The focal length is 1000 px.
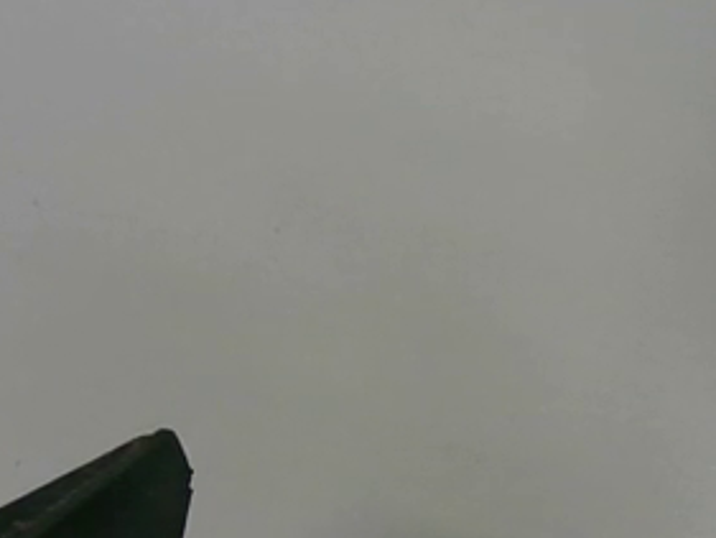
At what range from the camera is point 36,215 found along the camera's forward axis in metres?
0.314

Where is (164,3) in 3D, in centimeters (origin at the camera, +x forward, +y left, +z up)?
(34.5, 6.2, 8.6)

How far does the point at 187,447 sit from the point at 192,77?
4.77 inches

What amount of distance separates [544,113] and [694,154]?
0.154ft

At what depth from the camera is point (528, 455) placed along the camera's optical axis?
255 mm

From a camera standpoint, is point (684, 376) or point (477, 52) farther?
point (477, 52)

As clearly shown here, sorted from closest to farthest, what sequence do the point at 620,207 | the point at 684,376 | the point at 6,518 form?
the point at 6,518 < the point at 684,376 < the point at 620,207

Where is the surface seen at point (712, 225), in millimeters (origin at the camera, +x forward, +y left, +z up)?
(276, -101, 13)

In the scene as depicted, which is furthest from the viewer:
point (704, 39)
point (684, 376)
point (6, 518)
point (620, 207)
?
point (704, 39)

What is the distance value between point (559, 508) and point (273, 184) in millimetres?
128

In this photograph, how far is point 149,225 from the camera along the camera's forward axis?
1.004 feet

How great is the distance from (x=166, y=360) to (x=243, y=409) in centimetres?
2.7

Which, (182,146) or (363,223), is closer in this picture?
(363,223)

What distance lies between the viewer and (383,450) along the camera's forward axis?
0.263 metres

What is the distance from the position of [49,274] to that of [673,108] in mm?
190

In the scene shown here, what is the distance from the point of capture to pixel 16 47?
34.6cm

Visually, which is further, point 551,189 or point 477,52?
point 477,52

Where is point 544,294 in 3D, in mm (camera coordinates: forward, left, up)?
(275, -52, -7)

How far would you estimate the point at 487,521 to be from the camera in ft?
0.818

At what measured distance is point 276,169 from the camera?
0.308m

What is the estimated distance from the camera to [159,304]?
29.4 centimetres

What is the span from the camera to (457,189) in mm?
295
